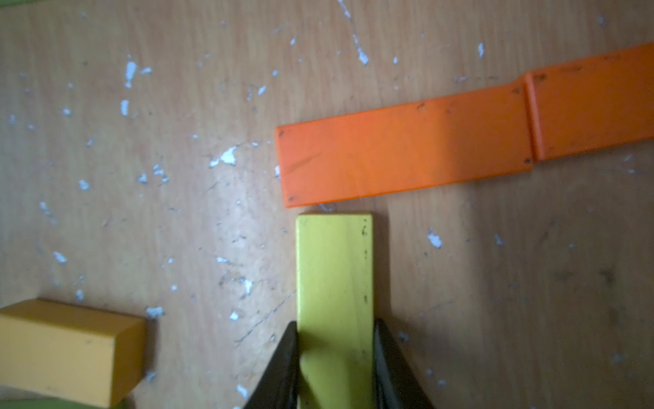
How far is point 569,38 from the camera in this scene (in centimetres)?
8.7

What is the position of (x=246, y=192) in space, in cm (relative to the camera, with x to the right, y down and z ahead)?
(-3.7, -0.4, 10.0)

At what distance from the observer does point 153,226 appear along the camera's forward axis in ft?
0.344

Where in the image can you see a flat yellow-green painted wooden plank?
(335,269)

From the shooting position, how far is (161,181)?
0.104 m

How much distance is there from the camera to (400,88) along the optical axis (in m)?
0.093

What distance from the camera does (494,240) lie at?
3.61 inches

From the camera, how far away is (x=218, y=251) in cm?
10.2

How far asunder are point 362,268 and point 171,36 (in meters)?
0.124

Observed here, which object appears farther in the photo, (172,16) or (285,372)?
(172,16)

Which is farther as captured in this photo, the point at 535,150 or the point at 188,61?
the point at 188,61

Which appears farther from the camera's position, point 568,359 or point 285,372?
point 568,359

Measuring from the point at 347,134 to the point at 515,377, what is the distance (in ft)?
0.371

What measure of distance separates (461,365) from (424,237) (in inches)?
2.03

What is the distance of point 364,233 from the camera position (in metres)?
0.085

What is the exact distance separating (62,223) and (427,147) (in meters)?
0.167

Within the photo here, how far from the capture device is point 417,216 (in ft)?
0.309

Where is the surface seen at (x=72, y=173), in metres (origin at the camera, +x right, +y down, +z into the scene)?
(-0.121, -0.013, 0.107)
